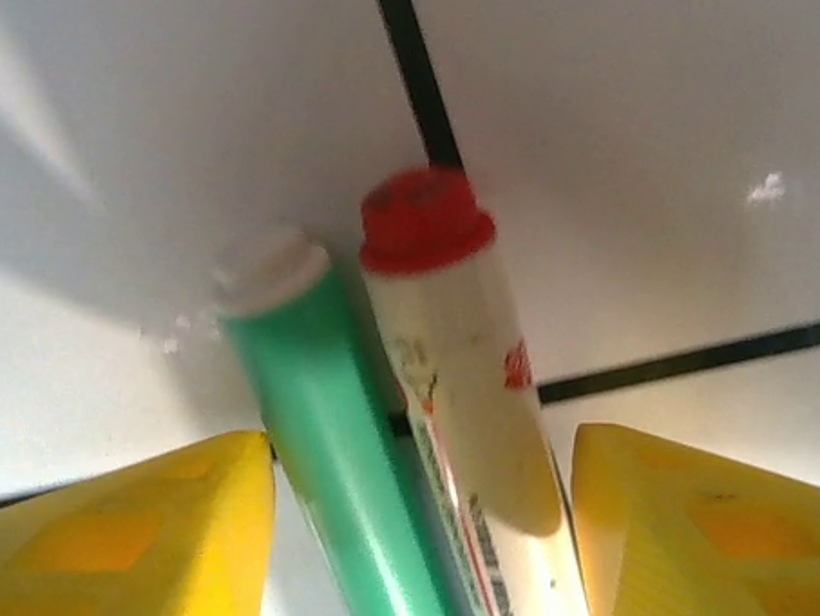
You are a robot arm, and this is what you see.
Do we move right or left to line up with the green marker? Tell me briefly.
Left, I think.
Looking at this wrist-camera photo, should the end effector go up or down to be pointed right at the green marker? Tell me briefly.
Up.
